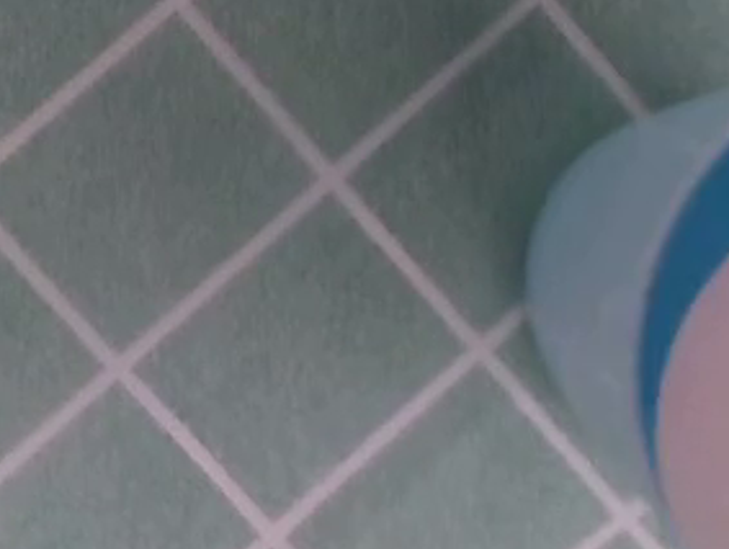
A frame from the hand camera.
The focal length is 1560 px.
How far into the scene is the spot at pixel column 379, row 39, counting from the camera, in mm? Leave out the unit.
274
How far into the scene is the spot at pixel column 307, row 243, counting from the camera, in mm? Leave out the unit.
274
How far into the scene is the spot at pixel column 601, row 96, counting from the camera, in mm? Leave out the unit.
279
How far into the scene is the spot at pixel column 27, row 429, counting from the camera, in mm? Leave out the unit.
269
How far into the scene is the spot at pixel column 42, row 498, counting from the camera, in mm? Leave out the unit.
270
